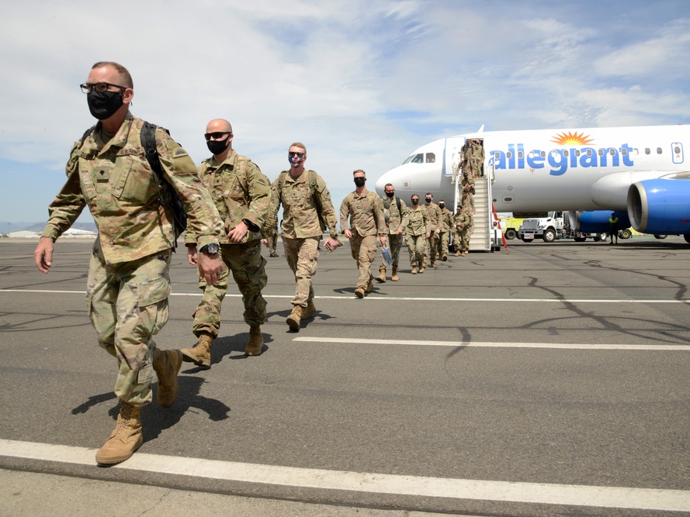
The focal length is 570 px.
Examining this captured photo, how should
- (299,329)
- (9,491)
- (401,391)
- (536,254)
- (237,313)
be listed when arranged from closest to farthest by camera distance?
(9,491)
(401,391)
(299,329)
(237,313)
(536,254)

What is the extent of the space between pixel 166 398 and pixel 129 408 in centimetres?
51

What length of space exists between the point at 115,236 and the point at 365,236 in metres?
6.31

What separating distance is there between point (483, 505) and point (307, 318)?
15.5 ft

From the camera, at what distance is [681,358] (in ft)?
15.4

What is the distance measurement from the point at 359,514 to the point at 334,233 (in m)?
4.85

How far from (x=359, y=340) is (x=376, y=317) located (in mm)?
1389

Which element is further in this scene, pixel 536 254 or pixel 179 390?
pixel 536 254

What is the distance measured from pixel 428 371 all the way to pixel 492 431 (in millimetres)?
1264

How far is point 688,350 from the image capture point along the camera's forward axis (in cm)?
495

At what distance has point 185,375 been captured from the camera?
14.7 feet

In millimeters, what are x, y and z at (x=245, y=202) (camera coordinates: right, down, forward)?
(-909, -511, 5210)

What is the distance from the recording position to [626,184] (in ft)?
71.7

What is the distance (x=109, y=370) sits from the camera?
181 inches

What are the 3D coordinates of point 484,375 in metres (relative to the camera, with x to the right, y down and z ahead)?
(1.04, 0.88, 4.28)

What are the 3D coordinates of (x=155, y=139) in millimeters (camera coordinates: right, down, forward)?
(-1078, -676, 3237)

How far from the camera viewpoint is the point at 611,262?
14.8m

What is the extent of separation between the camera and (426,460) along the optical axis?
280 centimetres

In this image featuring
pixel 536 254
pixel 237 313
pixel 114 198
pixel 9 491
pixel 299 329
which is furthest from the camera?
pixel 536 254

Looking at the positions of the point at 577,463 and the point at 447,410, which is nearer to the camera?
the point at 577,463

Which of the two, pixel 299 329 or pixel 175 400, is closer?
pixel 175 400

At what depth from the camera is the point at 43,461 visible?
111 inches

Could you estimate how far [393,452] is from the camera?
2.90m
